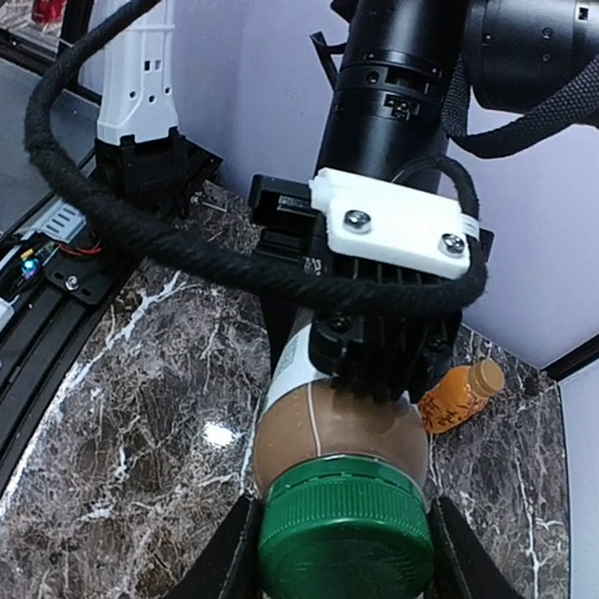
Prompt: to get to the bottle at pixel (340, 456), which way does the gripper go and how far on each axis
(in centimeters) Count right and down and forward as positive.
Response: (-0.1, -1.7, +0.5)

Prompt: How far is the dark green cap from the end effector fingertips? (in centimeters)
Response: 2.2

